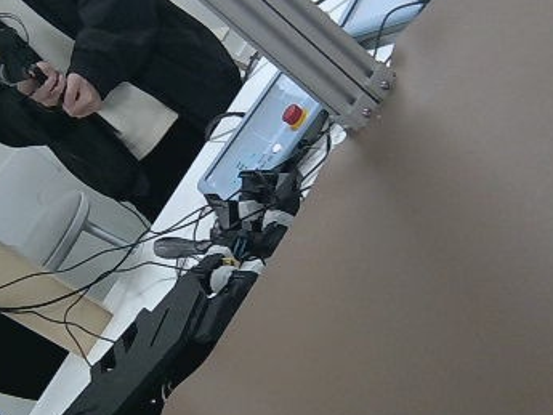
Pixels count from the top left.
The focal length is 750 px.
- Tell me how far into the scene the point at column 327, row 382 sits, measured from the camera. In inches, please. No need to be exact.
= 22
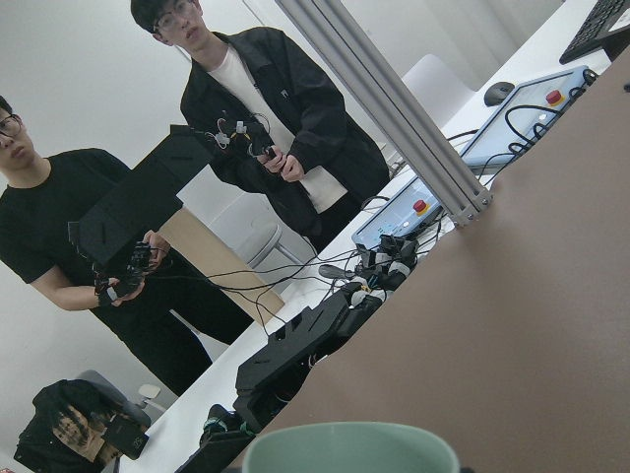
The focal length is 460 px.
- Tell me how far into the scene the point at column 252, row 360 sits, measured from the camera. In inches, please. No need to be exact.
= 33
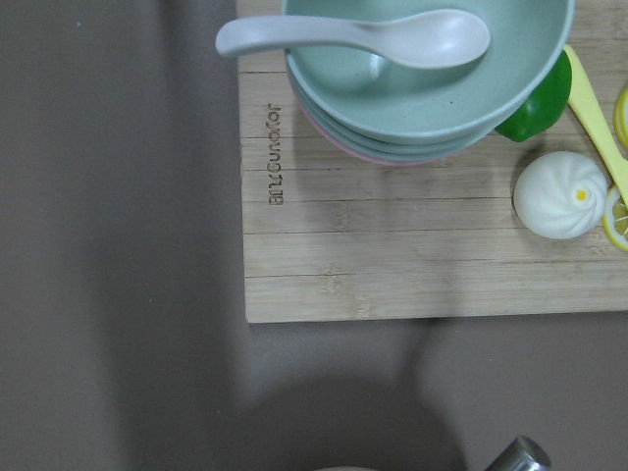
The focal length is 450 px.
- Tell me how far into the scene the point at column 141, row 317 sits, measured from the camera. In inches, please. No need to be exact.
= 13
